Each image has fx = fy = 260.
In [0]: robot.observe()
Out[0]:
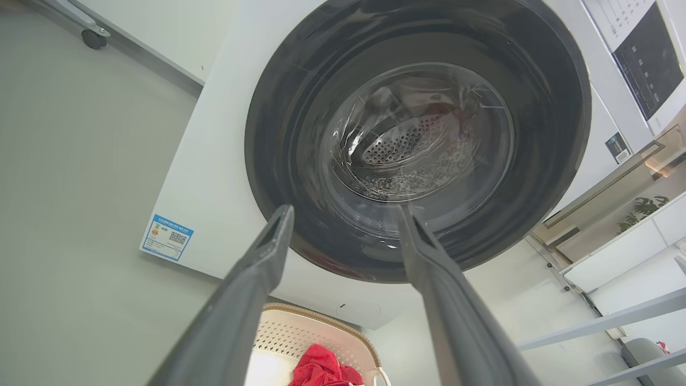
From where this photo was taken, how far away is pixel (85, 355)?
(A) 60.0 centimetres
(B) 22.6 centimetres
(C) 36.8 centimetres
C
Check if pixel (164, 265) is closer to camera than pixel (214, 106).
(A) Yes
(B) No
B
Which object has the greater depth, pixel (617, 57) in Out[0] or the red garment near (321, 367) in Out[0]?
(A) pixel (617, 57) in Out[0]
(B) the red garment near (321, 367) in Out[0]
B
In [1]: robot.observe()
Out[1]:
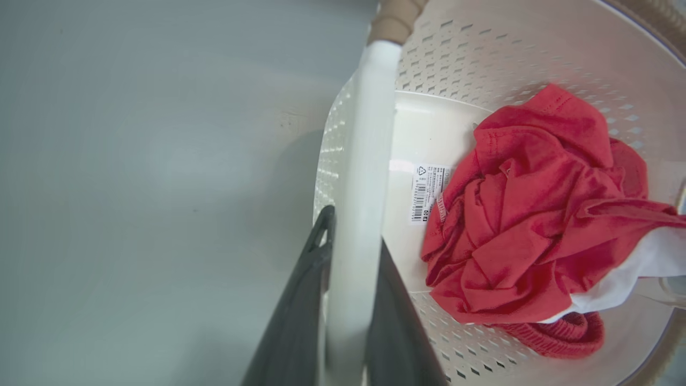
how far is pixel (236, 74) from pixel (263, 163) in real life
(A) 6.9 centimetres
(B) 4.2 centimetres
A
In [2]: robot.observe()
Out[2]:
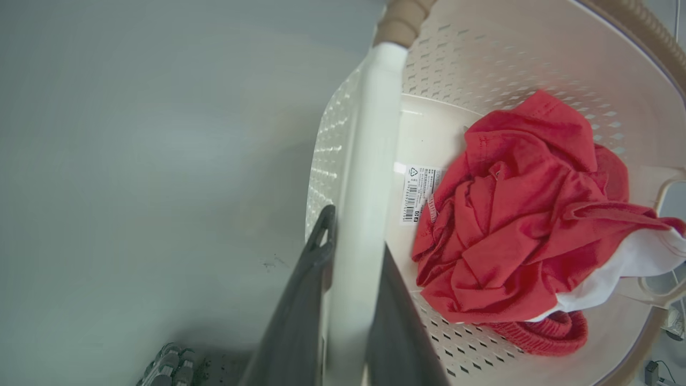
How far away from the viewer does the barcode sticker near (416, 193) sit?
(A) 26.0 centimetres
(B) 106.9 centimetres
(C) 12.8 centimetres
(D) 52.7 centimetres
A
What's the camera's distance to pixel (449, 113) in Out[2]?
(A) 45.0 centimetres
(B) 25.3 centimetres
B
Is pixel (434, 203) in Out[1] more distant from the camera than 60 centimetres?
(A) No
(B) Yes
A
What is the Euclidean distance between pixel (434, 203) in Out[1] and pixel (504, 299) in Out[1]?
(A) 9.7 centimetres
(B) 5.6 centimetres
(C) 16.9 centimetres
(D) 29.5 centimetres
A
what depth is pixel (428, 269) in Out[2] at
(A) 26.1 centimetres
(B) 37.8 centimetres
A
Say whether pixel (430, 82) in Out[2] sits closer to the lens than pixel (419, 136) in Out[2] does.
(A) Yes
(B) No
A
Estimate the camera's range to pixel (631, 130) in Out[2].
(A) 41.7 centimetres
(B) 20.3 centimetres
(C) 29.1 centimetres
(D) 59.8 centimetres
B
